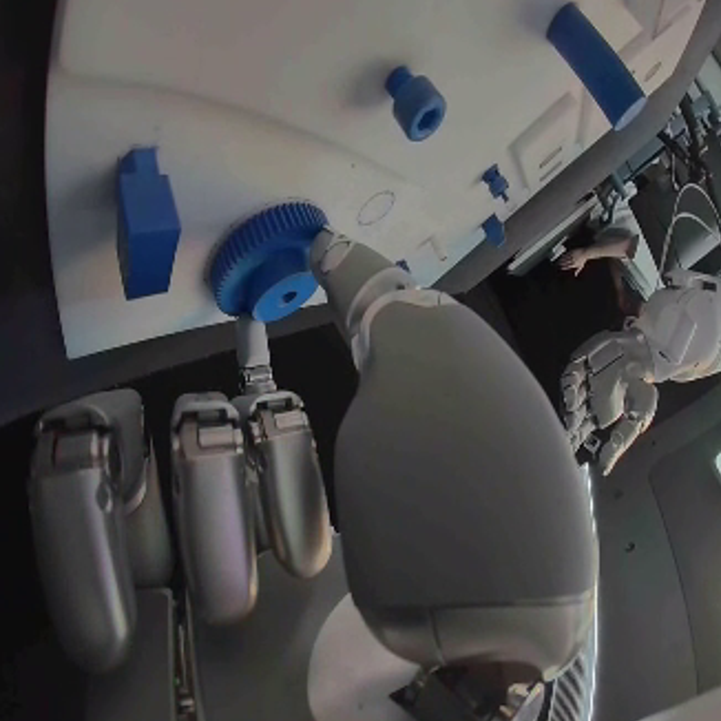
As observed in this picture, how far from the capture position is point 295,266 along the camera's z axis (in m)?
0.123

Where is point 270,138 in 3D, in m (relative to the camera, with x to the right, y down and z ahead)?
(-0.028, -0.058, 0.084)

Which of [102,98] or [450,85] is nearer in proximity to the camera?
[102,98]

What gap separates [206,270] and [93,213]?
61mm

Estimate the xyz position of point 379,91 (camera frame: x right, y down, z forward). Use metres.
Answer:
(0.007, -0.070, 0.083)

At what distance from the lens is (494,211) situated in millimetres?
279

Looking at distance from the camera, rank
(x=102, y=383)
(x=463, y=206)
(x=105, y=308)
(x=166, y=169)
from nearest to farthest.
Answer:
(x=166, y=169), (x=105, y=308), (x=102, y=383), (x=463, y=206)

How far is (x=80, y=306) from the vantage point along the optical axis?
0.085 m

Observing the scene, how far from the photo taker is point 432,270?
0.347 m

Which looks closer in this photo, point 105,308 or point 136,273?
point 136,273

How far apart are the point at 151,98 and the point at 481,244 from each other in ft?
1.281

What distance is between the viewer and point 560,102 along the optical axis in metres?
0.146

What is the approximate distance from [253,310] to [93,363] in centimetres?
9.8

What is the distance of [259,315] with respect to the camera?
0.135 m

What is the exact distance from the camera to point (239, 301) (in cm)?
13.0

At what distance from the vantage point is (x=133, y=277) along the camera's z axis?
60 millimetres

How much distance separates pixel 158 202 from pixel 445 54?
9.6 cm

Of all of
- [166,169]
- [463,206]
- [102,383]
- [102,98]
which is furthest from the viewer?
[463,206]

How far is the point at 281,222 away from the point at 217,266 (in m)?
0.032

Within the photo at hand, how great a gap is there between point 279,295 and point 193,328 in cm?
7.0

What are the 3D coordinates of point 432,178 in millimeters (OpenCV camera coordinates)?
(42, -83, 156)

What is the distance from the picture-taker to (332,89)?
7.3cm

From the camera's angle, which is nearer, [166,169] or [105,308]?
[166,169]
